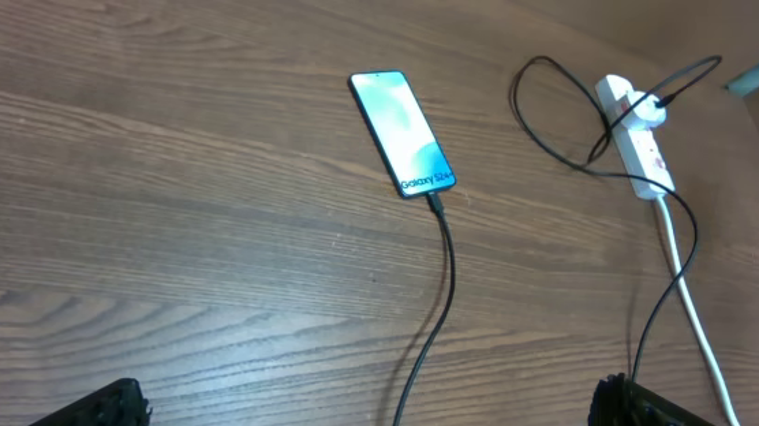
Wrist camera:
From where this photo was taken, how far away is the phone seen at (408, 148)?
(1) 0.485 m
(2) 0.228 m
(1) 0.485 m
Need the left-right offset of the phone seen at (408, 148) wrt the fingertips.
(1) left 0.053 m
(2) right 0.053 m
(2) right 0.053 m
